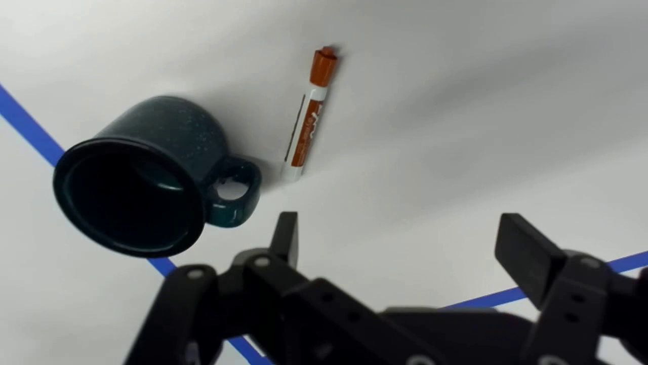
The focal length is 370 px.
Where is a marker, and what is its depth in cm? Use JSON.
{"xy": [307, 124], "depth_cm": 32.0}
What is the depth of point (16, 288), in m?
0.456
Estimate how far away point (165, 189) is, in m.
0.341
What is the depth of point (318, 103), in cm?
31.1
